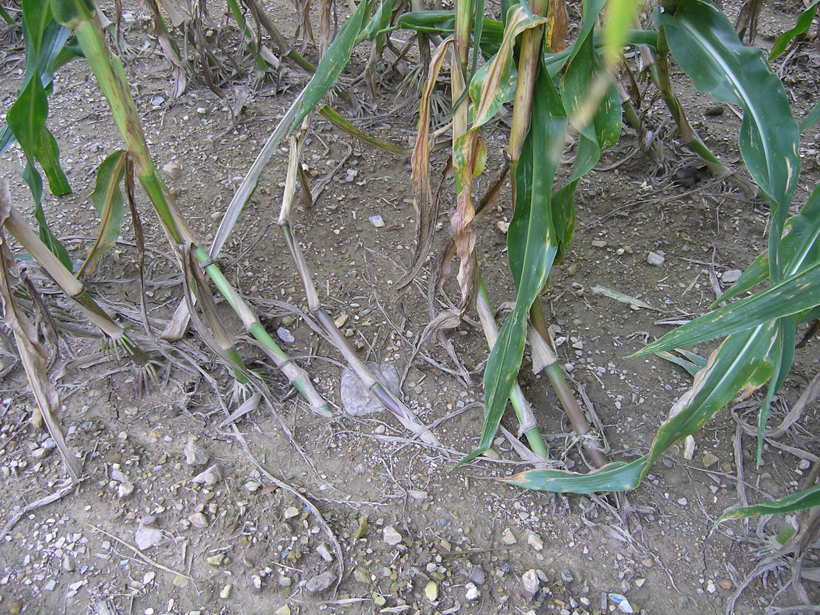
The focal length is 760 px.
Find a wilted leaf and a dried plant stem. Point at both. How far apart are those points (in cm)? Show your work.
Wilted leaf: pixel (107, 208), depth ~ 112.6 cm
Dried plant stem: pixel (325, 318), depth ~ 122.9 cm
Gap across the image ~ 35.3 cm
Depth gap = 122.9 - 112.6 = 10.3 cm
Straight-line distance = sqrt(gap across the image**2 + depth gap**2) = sqrt(35.3**2 + 10.3**2) = 36.8 cm
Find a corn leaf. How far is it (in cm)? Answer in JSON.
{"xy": [524, 250], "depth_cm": 103.3}
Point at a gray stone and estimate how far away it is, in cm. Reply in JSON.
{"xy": [362, 394], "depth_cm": 122.2}
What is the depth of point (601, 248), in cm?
141.7
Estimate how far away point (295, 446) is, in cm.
116.4
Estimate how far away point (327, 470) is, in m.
1.148
